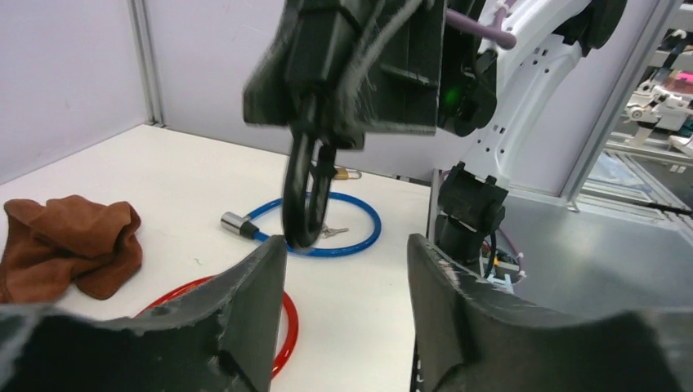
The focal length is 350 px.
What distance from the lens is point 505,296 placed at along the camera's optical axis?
3.33 inches

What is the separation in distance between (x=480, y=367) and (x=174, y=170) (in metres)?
0.726

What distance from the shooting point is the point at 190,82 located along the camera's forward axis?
860mm

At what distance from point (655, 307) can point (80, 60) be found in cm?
110.1

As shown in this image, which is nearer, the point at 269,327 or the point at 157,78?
the point at 269,327

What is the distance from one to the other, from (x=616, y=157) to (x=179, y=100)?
125.5 centimetres

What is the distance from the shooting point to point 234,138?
0.908 meters

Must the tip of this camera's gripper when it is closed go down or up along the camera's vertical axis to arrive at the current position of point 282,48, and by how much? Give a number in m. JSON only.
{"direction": "up", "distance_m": 0.075}

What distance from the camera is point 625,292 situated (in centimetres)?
54.0

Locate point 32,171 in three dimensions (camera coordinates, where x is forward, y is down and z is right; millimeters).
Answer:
(643, -47, -588)

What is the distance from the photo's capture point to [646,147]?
109.0 centimetres

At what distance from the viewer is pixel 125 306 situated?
0.413m

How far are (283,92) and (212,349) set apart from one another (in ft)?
0.297

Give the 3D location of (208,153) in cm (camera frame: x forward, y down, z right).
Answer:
(76.5, -9.6, -31.1)

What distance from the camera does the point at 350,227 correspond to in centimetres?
59.9

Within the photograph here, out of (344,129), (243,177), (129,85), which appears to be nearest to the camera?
(344,129)

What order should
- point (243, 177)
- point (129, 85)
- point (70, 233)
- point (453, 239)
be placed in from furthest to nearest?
point (129, 85) → point (243, 177) → point (453, 239) → point (70, 233)

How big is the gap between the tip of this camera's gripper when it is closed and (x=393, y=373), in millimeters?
297

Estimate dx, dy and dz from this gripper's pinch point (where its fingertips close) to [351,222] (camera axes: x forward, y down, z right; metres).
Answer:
(0.463, 0.025, 0.001)

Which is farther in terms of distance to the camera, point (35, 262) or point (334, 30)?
point (35, 262)

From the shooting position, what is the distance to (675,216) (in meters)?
0.781

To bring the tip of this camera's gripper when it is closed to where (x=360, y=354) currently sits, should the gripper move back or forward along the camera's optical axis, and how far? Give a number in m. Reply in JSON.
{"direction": "forward", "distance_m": 0.250}

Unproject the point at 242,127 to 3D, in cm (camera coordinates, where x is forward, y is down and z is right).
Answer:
(88.6, -17.5, -27.6)

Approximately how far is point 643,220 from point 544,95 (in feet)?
1.670

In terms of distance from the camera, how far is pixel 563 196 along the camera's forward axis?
30.51 inches

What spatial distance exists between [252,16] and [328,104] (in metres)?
0.754

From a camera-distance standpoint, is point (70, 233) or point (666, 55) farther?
point (666, 55)
